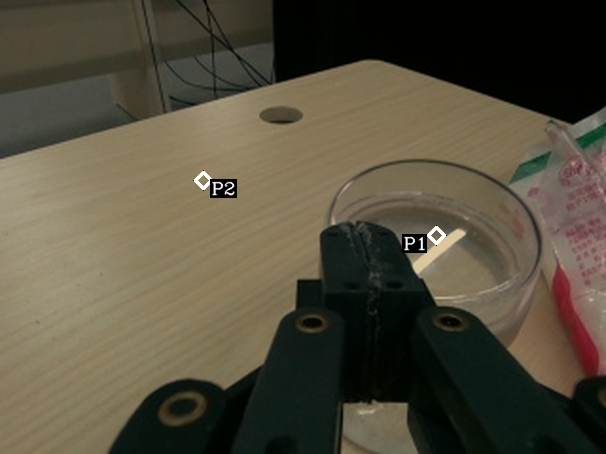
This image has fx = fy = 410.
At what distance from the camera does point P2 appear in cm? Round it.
36 cm
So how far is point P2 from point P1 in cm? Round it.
24 cm
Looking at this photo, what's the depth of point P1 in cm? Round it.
17 cm
